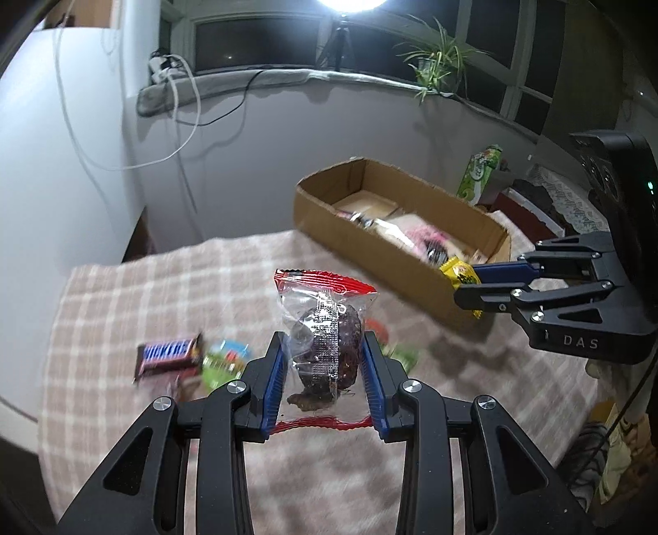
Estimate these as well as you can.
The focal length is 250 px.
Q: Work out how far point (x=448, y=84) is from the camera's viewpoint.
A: The camera is 20.3in from point (x=448, y=84).
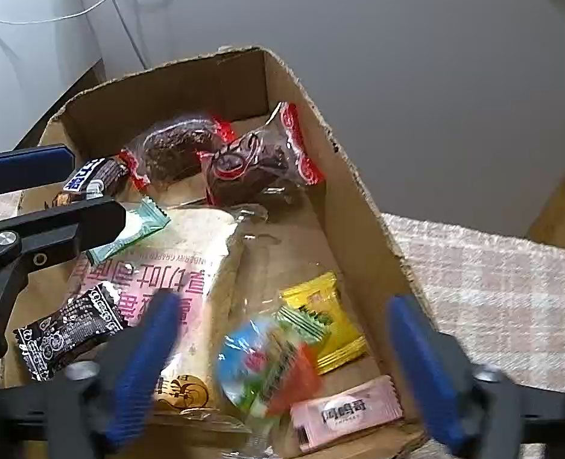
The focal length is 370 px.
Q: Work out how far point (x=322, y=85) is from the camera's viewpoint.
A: The camera is 22.3in from point (x=322, y=85).
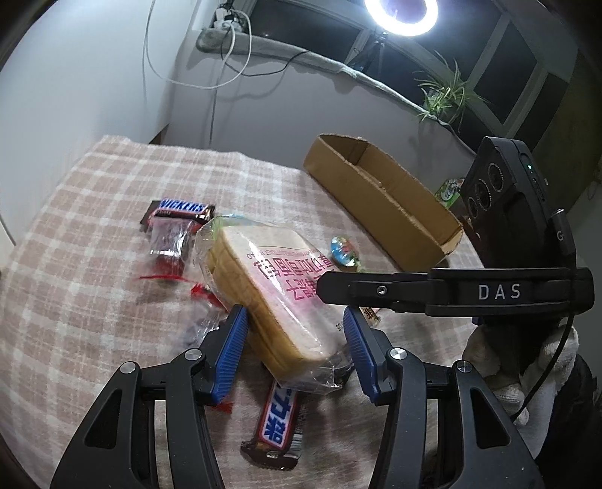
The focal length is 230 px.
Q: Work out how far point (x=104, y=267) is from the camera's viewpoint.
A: The camera is 5.7in from point (x=104, y=267).
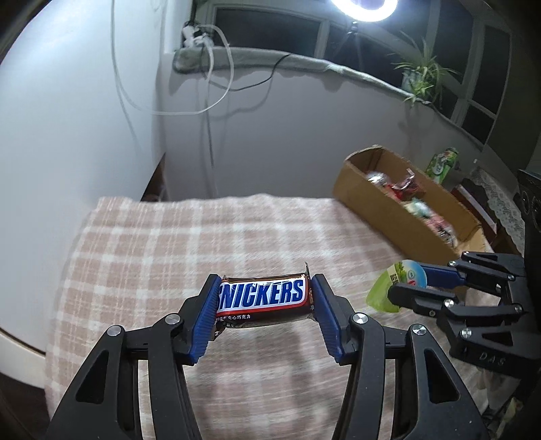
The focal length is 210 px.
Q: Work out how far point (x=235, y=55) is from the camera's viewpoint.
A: The camera is 15.5in from point (x=235, y=55).
